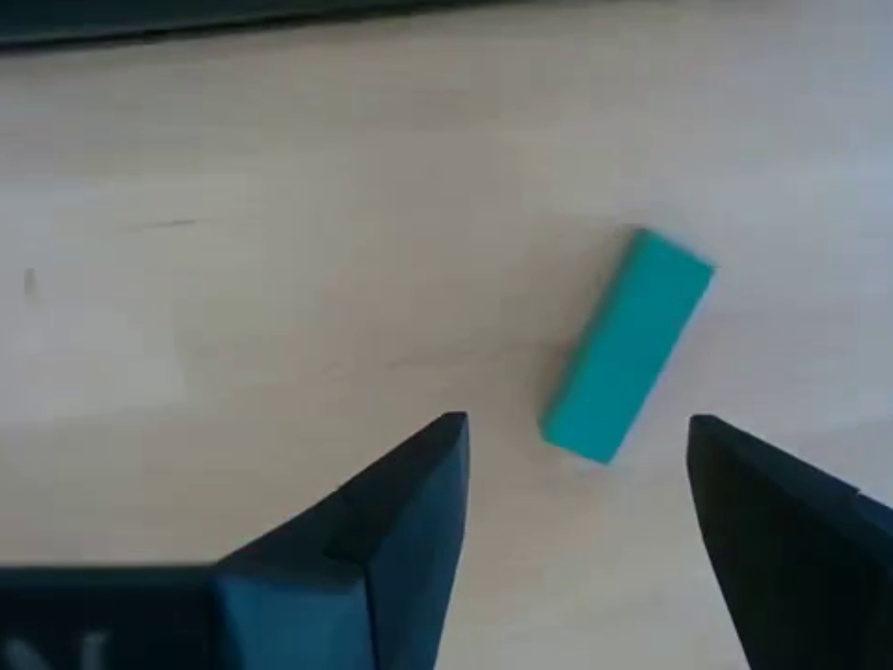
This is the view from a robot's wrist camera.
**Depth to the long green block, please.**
18.8 centimetres

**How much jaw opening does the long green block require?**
2.7 centimetres

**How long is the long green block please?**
7.3 centimetres

